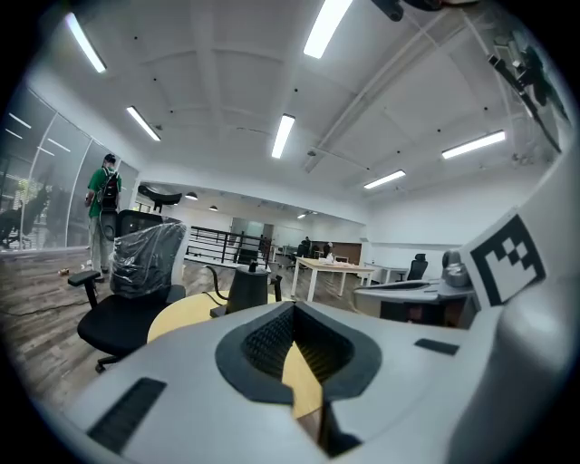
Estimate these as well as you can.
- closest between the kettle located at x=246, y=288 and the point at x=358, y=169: The kettle located at x=246, y=288
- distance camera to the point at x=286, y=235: 5.68 meters
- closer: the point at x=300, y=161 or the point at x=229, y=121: The point at x=229, y=121
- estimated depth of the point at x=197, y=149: 3.38 meters
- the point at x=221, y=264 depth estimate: 3.47 meters
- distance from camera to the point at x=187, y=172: 3.33 meters
